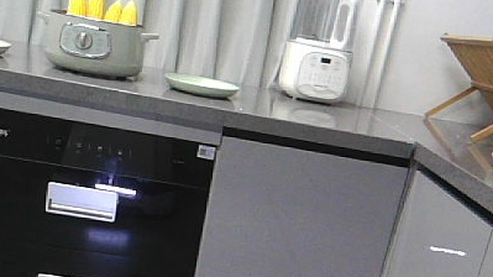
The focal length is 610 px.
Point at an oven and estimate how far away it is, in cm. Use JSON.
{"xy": [79, 218], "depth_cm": 147.4}
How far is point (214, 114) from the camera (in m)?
1.405
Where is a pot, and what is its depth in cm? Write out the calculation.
Pixel: (85, 45)
Edge pixels: (44, 35), (142, 55)
Apparent size = sqrt((142 - 44)^2 + (55 - 35)^2) = 100 px
Actual size: about 23.8 cm
Depth = focal length * actual size / apparent size = 610 * 23.8 / 100 = 145.2 cm
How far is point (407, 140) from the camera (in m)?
1.458
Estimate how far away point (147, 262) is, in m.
1.515
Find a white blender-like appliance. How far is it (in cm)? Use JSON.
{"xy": [319, 48], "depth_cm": 181.0}
